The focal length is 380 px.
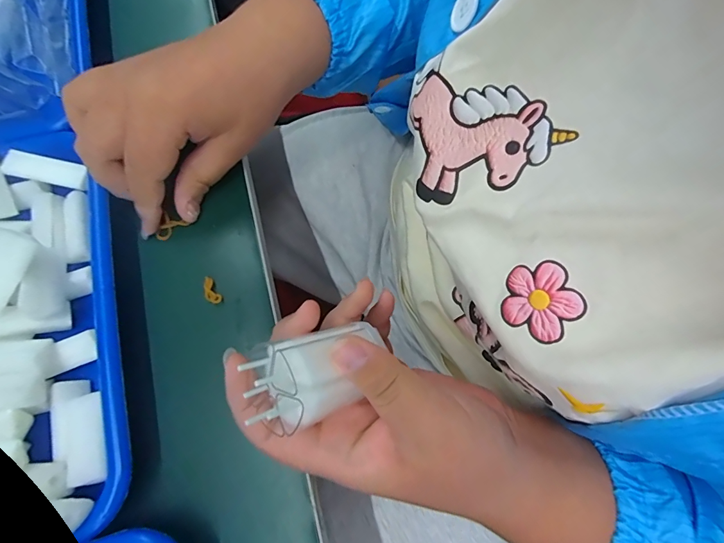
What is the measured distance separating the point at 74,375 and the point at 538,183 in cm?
27.3

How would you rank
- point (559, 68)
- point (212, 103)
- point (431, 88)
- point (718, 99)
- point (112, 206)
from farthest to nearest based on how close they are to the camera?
point (112, 206) > point (212, 103) > point (431, 88) > point (559, 68) > point (718, 99)

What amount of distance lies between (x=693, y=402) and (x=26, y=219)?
37.2 centimetres

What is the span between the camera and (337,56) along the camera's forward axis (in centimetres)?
28.0

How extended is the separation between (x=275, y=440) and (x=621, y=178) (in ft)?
0.62

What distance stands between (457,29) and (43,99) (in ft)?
1.00

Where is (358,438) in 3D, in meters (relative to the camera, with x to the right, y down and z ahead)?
(-0.002, 0.080, 0.183)

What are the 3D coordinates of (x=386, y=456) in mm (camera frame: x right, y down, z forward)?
(11, 86, 177)

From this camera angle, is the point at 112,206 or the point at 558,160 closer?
the point at 558,160

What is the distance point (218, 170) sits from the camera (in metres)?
0.26

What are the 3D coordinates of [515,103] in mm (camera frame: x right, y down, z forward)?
(75, -82, 186)

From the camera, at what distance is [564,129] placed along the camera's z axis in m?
0.18

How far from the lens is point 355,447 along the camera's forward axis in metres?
0.18

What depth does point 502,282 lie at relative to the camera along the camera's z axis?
18.5 centimetres

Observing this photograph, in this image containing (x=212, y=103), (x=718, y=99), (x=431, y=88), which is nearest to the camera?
(x=718, y=99)

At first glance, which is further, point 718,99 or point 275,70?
point 275,70

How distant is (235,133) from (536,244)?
18.9cm

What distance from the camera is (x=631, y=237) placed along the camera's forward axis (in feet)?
0.50

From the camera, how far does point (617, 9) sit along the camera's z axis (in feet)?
0.51

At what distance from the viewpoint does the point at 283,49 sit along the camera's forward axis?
0.25 meters

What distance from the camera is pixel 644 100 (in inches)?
5.96

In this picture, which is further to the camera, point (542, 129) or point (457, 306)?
point (457, 306)
